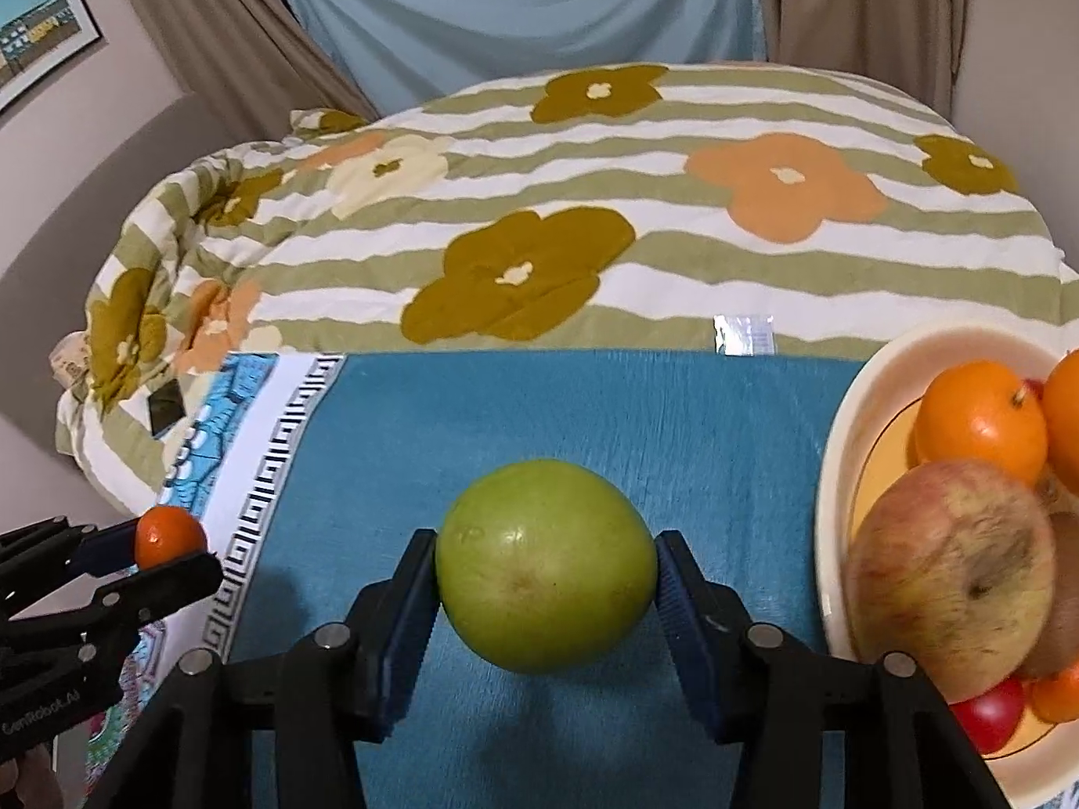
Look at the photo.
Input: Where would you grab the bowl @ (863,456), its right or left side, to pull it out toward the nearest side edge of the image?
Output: Right
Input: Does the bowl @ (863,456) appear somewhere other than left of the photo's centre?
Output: Yes
